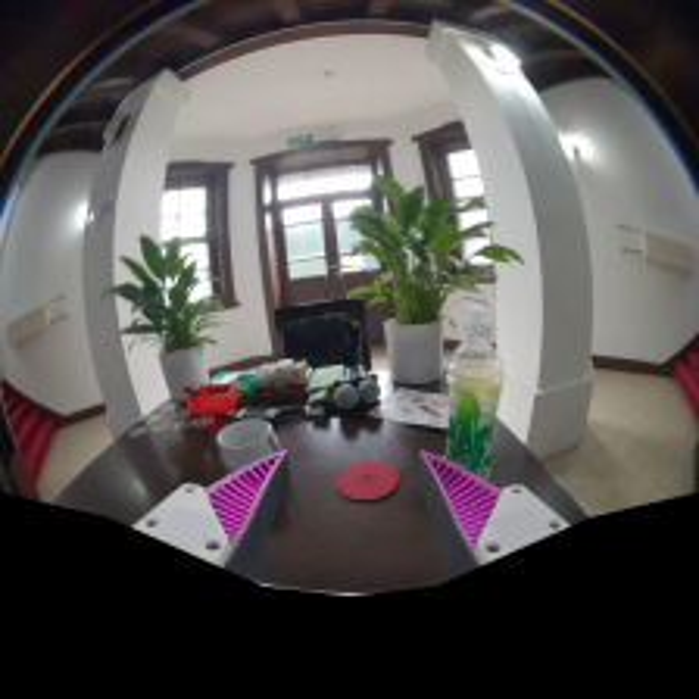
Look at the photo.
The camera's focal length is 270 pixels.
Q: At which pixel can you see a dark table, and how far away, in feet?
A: [313, 532], 1 foot
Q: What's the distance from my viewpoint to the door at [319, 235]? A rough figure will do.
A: 12 feet
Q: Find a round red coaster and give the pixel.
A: [369, 482]
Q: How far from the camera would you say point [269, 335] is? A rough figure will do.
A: 12 feet
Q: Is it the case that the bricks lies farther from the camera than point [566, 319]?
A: The camera can't see the bricks from here.
